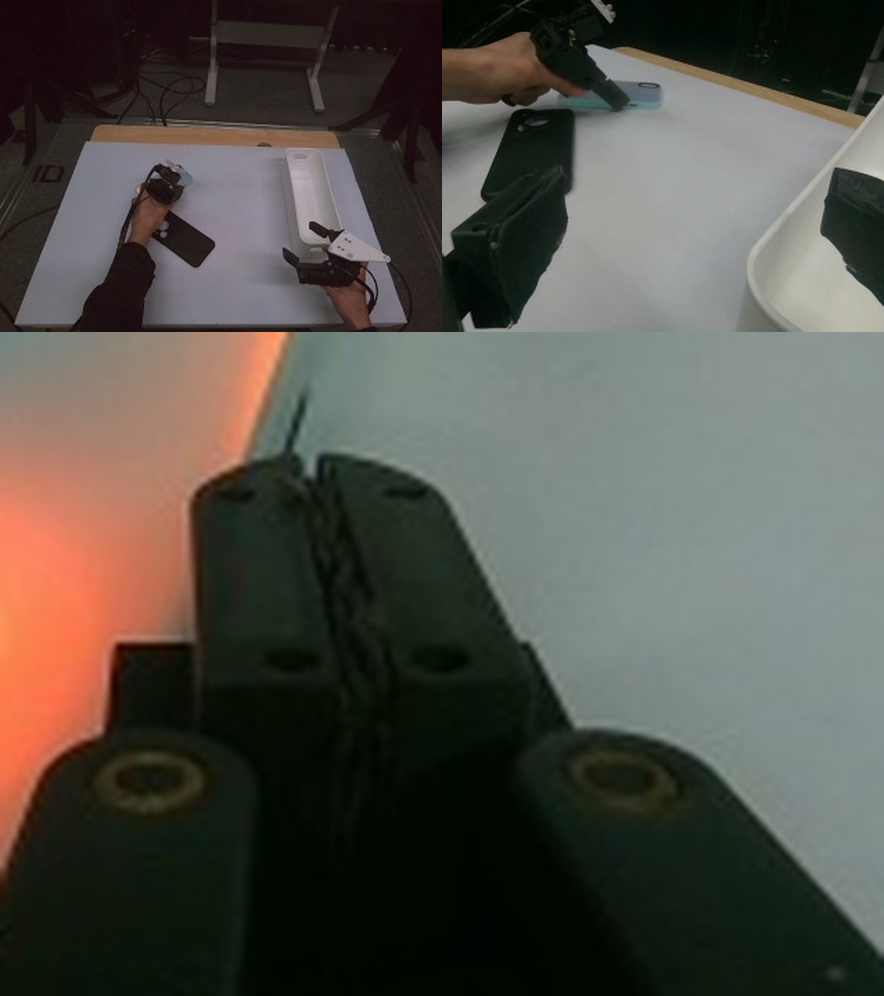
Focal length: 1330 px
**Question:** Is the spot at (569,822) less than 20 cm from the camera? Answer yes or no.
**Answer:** yes

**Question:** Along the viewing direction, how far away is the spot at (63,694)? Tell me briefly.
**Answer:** 11 cm.

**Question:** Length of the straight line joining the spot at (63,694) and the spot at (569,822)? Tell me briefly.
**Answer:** Around 5 cm, point to point.

